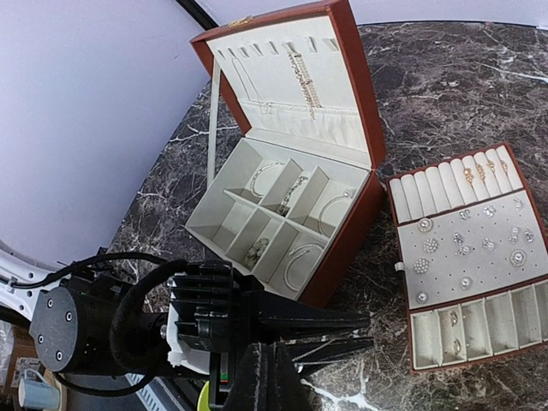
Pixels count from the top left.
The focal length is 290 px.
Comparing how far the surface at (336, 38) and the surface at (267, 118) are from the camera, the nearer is the surface at (336, 38).
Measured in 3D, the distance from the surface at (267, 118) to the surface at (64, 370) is 0.364 m.
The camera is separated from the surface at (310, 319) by 0.174 m.
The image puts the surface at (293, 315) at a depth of 0.176 m.
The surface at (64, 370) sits 0.126 m from the camera.
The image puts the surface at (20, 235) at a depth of 0.560 m.
